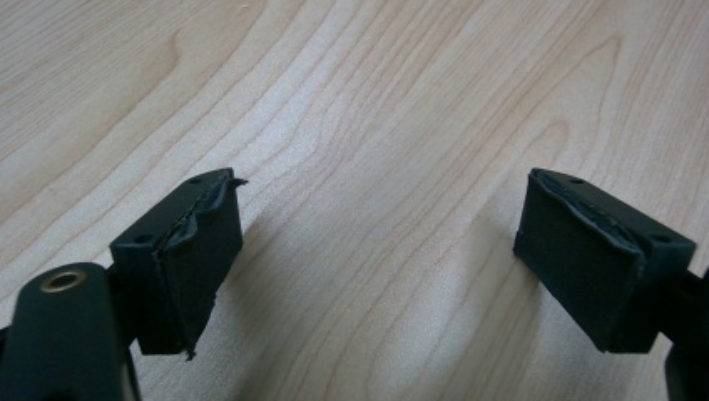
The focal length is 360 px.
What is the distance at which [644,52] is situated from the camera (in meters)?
0.131

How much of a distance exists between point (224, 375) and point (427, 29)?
131 millimetres

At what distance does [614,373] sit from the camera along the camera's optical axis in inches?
3.42

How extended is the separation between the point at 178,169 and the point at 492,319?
0.099 metres

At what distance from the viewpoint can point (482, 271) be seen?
0.097 m

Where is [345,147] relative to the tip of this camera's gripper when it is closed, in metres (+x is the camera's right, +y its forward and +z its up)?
(-0.013, 0.002, 0.019)

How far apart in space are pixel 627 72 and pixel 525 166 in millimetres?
59

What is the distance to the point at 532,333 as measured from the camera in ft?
0.298

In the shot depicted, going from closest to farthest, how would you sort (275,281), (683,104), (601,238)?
(601,238), (275,281), (683,104)

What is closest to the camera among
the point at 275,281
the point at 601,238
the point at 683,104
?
the point at 601,238

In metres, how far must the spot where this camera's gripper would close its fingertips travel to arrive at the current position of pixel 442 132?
0.030

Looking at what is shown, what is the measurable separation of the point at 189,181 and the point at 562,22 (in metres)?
0.144

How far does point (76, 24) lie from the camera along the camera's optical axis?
0.448 ft

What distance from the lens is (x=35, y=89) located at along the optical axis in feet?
0.404

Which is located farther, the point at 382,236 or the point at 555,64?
the point at 555,64

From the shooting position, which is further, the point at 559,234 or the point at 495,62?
the point at 495,62

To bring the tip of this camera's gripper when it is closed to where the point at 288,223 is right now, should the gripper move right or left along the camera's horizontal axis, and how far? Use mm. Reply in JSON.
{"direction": "left", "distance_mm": 28}

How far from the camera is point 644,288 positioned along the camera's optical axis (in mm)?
60

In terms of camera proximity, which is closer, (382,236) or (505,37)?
(382,236)

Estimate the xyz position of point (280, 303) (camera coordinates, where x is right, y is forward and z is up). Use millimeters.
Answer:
(-19, 94, -26)

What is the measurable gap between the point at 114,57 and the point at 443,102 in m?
0.118

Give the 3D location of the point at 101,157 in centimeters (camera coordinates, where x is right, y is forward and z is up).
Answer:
(-7.9, 11.2, 1.3)

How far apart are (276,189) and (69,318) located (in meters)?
0.062

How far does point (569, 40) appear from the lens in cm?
13.4

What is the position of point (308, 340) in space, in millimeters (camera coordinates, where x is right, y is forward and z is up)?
(-11, 90, -35)

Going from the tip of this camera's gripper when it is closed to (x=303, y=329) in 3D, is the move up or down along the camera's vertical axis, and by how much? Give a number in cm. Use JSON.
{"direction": "down", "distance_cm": 3.0}

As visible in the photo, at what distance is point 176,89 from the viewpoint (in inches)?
4.86
